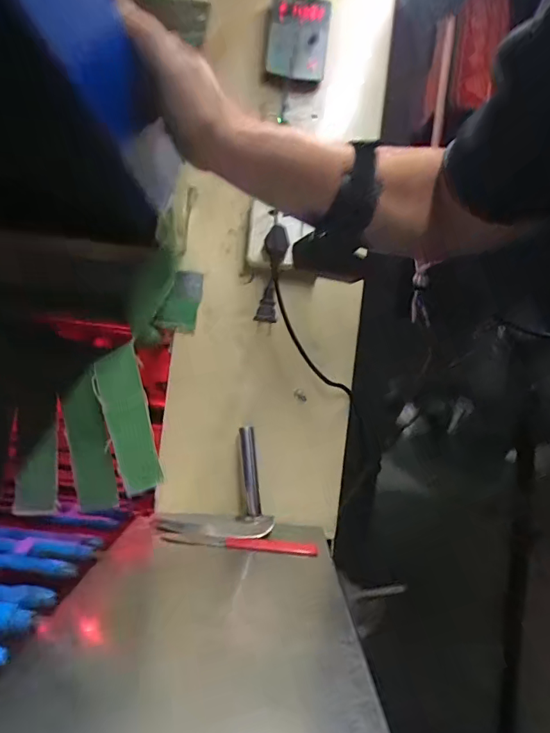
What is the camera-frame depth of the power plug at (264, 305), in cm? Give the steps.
Edges: (271, 278), (255, 322)
True size across the view ≈ 4.9 cm
Size in pixels = √((271 - 255)² + (322 - 278)²) = 47 px
Focal length ≈ 460 px
Depth = focal length × true size / size in pixels = 460 × 4.9 / 47 = 48.0 cm
